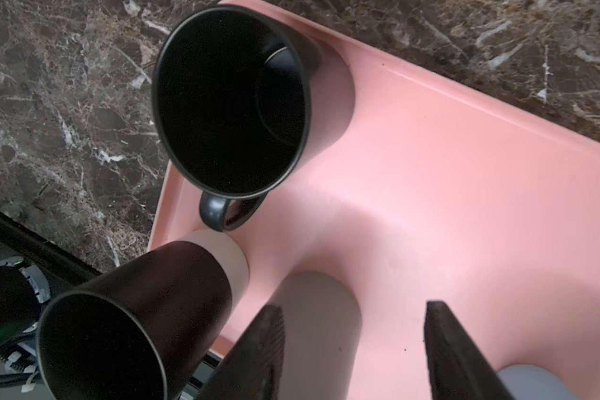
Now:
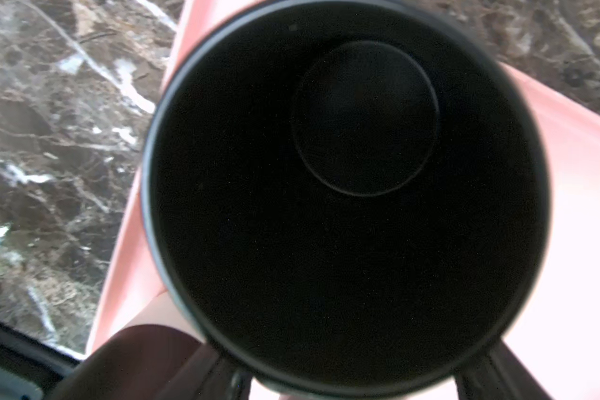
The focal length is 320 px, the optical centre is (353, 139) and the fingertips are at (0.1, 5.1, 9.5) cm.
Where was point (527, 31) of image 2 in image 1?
[406, 31]
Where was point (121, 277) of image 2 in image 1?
[164, 220]
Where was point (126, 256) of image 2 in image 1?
[167, 204]
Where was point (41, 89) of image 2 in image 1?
[121, 99]
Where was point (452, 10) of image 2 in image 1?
[357, 24]
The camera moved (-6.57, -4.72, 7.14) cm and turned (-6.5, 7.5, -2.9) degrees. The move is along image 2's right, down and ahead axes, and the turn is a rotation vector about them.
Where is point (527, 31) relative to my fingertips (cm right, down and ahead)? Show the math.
In image 1: (406, 31)
Lens distortion: small
With the camera's turn undone = (406, 31) rotated by (6.5, -7.5, 2.9) degrees = (372, -7)
Shift in x = 372 - 527 = -155 px
Pixels from centre = 372 - 353 = 19 px
Depth = (focal length * move right - pixels from centre * move ahead) / shift = (320 * (-6.57) - 19 * 7.14) / (-155) = (-2102.4 - 135.66) / (-155) = -2238.06 / (-155) = 14.4 cm
Right of the camera ≈ 7.8 cm
Down from the camera ≈ -4.6 cm
Offset = (right, down, depth) - fingertips = (7.8, -4.6, 14.4) - (0.1, 5.1, 9.5) = (7.7, -9.7, 4.9) cm
Between the fingers? no
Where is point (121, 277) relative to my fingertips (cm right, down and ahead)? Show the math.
In image 1: (164, 220)
Lens distortion: small
With the camera's turn undone = (164, 220) rotated by (6.5, -7.5, 2.9) degrees = (104, 177)
Shift in y = 177 - 277 = -100 px
Pixels from centre = 177 - 139 = 38 px
Depth = (focal length * move down - pixels from centre * move ahead) / shift = (320 * (-4.72) - 38 * 7.14) / (-100) = (-1510.4 - 271.32) / (-100) = -1781.72 / (-100) = 17.8 cm
Right of the camera ≈ -12.9 cm
Down from the camera ≈ 7.2 cm
Offset = (right, down, depth) - fingertips = (-12.9, 7.2, 17.8) - (0.1, 5.1, 9.5) = (-13.0, 2.1, 8.3) cm
Between the fingers? no
